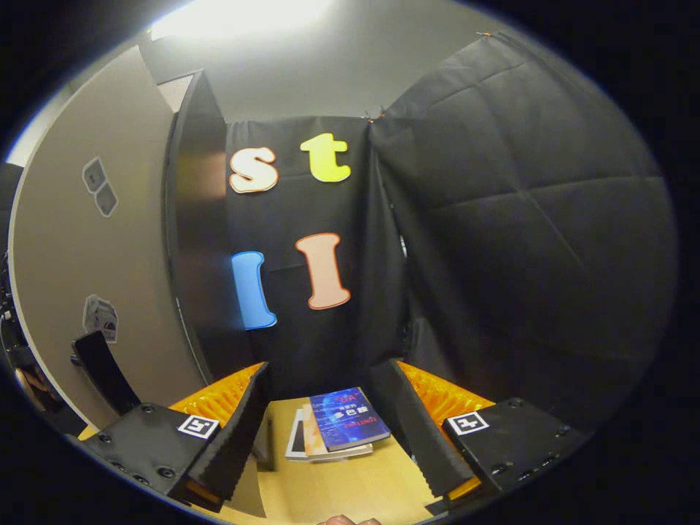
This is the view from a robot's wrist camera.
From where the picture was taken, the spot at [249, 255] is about 28.6 inches away.
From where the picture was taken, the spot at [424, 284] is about 30.8 inches away.
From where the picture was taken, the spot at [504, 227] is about 16.9 inches away.
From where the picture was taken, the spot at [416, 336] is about 33.4 inches away.
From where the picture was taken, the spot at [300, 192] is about 33.1 inches away.
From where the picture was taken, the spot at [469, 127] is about 17.5 inches away.
